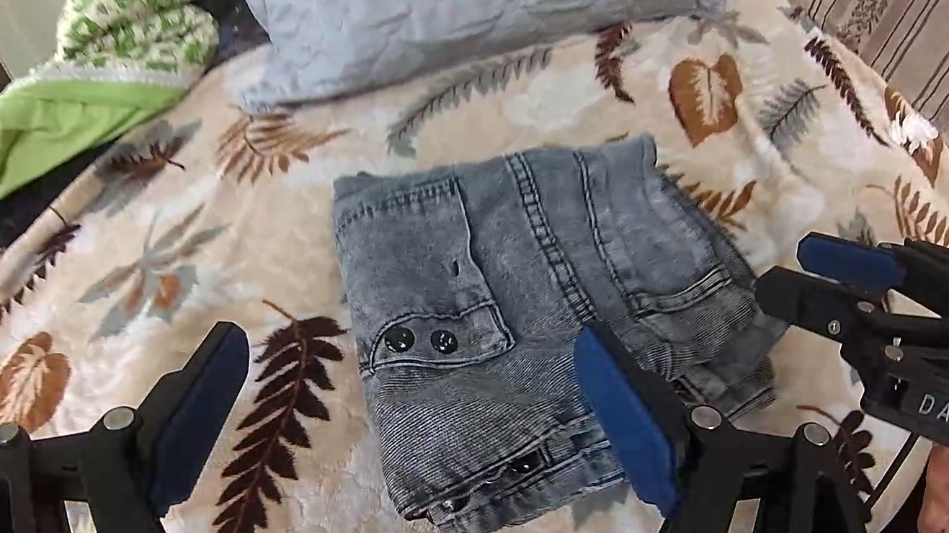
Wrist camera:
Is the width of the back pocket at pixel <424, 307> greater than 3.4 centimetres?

yes

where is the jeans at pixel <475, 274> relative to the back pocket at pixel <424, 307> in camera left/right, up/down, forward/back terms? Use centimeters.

3.0 centimetres to the right, 1.5 centimetres up, 1.6 centimetres forward

